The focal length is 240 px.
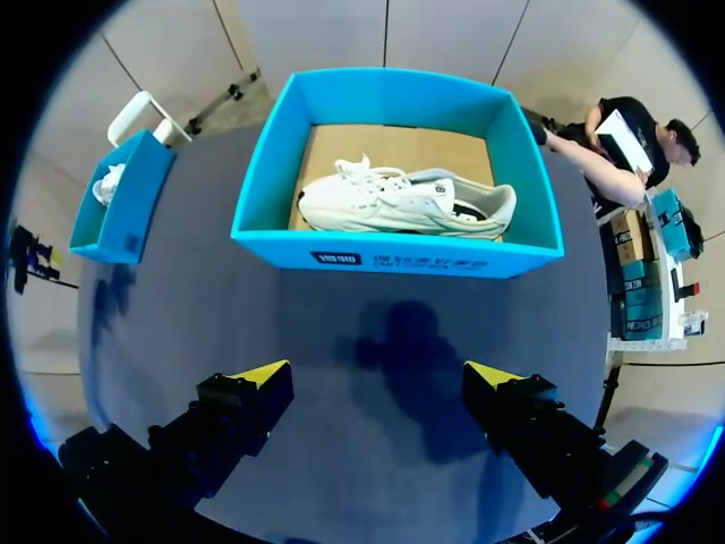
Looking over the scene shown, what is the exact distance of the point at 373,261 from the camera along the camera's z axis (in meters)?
0.28

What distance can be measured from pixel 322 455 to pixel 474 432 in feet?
0.81

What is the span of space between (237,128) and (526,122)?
59.2 centimetres

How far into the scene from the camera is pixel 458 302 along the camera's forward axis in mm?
344

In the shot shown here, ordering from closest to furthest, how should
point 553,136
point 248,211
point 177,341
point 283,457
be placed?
point 248,211, point 283,457, point 177,341, point 553,136

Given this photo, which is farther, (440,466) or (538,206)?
(440,466)

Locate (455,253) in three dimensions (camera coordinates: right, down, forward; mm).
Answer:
(80, -26, 236)

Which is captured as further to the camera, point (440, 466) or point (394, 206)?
point (440, 466)

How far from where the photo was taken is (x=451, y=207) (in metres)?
0.25

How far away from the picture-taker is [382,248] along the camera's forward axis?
23.7 centimetres

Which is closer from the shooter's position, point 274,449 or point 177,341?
point 274,449

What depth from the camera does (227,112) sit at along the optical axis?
1.39 m

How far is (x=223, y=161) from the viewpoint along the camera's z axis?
0.39 m

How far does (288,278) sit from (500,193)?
12.64 inches

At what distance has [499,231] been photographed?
273mm

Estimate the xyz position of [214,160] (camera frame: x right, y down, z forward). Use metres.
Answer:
(-0.364, -0.263, 0.390)

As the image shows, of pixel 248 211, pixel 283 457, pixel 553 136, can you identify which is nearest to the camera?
pixel 248 211

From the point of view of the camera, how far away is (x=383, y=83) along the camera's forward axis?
0.29m

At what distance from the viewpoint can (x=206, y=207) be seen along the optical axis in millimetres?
368

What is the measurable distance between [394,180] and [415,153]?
164 millimetres

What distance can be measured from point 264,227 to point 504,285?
367mm

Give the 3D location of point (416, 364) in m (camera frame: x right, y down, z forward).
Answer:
(0.055, 0.124, 0.327)

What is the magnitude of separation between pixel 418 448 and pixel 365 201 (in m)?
0.37
